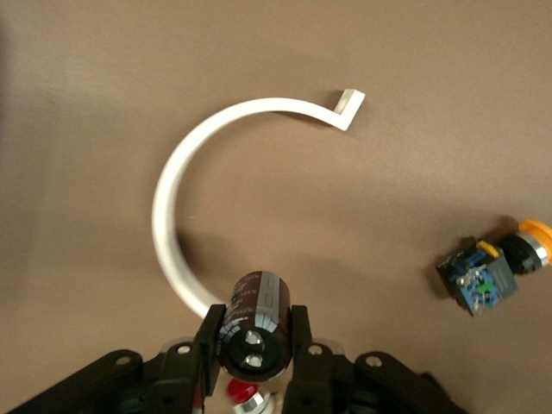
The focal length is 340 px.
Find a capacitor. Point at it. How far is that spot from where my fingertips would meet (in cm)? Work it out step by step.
Where the fingertips would meet: pixel (257, 337), depth ≈ 16.4 cm
Capacitor: pixel (254, 347), depth ≈ 13.0 cm
Ahead = object depth - fingertip depth = 13.0 - 16.4 = -3.4 cm
Right of the fingertips ≈ 0.1 cm
Down from the fingertips ≈ -0.9 cm
Distance = sqrt(ahead^2 + right^2 + down^2) = sqrt((-3.4)^2 + 0.1^2 + (-0.9)^2) = 3.5 cm
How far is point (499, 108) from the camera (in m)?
0.231
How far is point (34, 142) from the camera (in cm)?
21.3
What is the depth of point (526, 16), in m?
0.219
